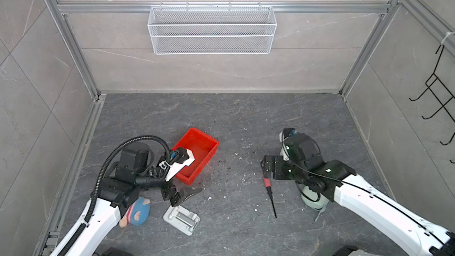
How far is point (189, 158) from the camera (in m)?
0.643
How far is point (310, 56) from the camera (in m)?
1.113
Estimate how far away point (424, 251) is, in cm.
42.0
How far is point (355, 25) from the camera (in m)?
1.012
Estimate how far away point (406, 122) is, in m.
0.911
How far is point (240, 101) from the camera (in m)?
1.202
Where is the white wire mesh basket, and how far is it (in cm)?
(192, 34), 102.5 cm
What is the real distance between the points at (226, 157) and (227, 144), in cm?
6.4
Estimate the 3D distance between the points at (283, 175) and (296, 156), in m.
0.122
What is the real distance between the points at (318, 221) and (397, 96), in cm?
53.6
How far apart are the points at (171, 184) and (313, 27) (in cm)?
80.6
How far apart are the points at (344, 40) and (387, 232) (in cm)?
81.4
